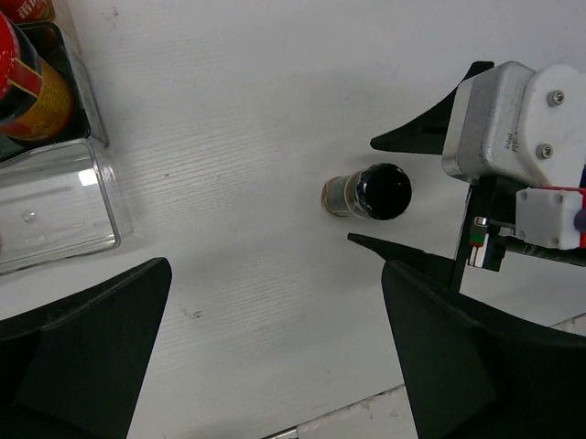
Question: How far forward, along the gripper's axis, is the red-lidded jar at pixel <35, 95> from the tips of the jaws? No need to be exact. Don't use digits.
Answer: One hundred two millimetres

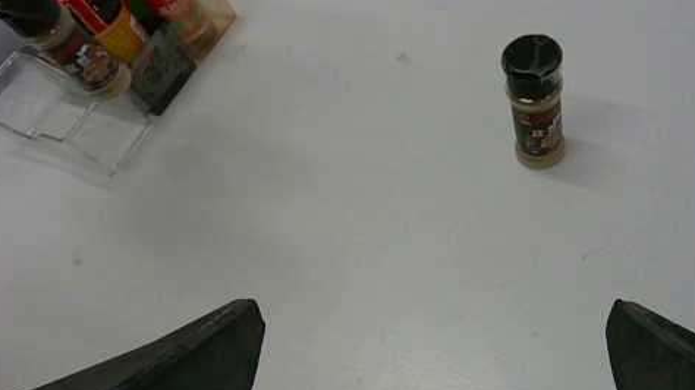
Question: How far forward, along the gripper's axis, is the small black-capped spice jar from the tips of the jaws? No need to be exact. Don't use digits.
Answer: Two hundred fifty-one millimetres

